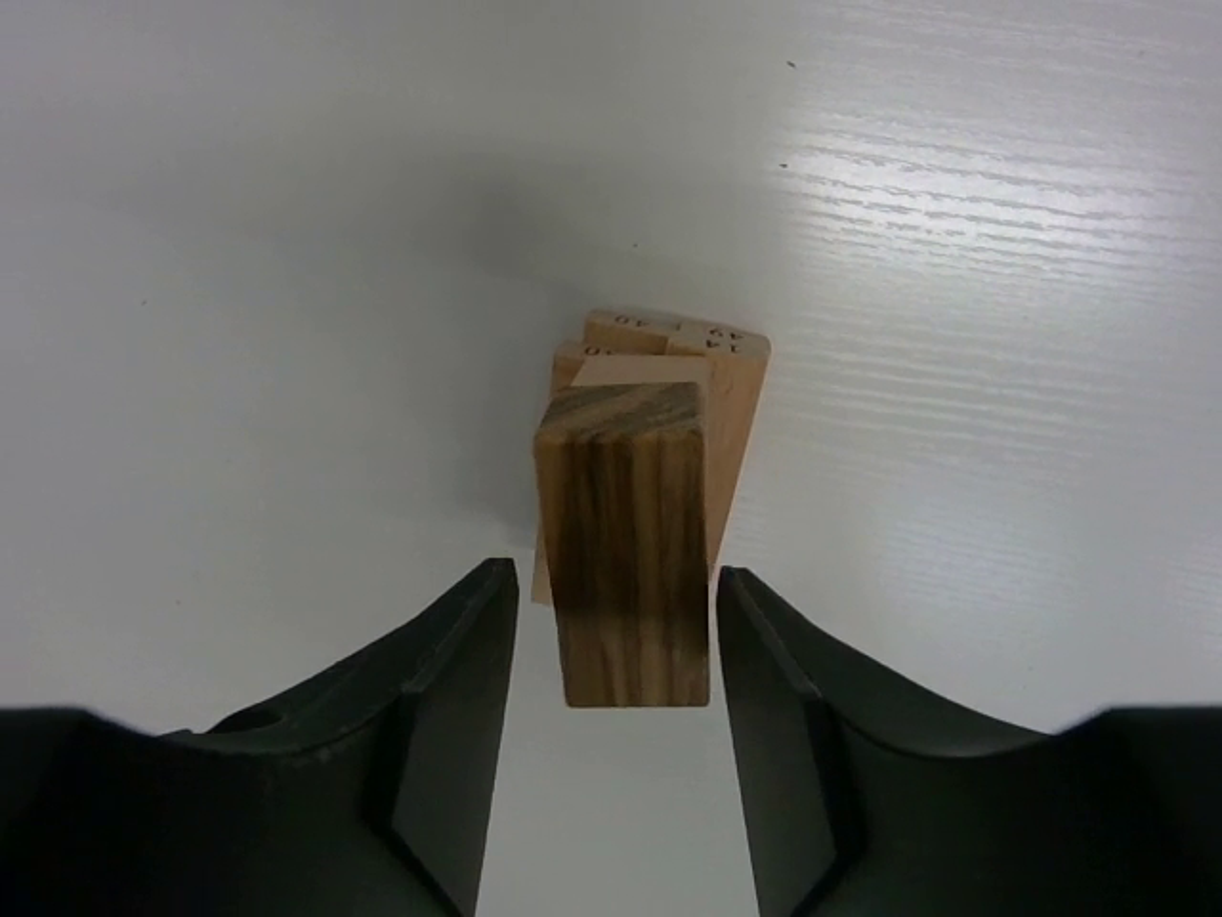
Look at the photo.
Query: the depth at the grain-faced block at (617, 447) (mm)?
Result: 129 millimetres.
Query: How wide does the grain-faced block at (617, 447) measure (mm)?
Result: Best guess: 29 millimetres.
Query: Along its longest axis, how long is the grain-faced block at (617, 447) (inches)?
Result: I'd put the grain-faced block at (617, 447) at 2.5 inches.
